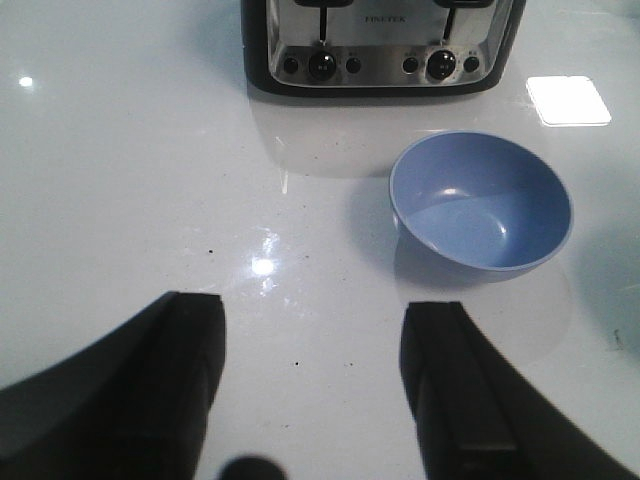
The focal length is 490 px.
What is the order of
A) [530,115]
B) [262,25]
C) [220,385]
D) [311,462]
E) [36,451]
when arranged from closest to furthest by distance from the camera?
[36,451], [311,462], [220,385], [262,25], [530,115]

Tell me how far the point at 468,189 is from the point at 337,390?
20.8 centimetres

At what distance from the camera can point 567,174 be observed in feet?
1.502

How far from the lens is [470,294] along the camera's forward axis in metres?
0.380

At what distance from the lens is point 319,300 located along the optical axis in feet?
1.224

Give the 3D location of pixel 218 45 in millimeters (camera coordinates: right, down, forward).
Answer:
(-118, -198, 568)

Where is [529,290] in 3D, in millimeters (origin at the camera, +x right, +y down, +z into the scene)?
(162, 57, 384)

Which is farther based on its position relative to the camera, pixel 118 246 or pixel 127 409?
pixel 118 246

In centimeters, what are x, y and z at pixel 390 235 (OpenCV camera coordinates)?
(5.9, 1.5, 41.2)

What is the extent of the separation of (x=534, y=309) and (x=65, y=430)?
0.367 metres

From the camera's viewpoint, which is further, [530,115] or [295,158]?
[530,115]

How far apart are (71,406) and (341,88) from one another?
1.465 ft

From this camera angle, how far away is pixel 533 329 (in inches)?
14.31

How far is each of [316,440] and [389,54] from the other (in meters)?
0.342

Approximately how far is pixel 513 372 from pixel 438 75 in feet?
1.421

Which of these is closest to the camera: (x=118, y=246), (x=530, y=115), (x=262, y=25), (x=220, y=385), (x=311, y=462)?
(x=311, y=462)

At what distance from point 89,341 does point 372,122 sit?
0.318 m

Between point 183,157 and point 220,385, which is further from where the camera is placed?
point 183,157

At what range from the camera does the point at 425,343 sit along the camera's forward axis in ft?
0.313

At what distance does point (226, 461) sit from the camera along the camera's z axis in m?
0.306

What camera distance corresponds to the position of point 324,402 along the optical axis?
0.328m

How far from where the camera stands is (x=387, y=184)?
17.58 inches

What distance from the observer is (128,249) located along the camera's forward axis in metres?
0.397
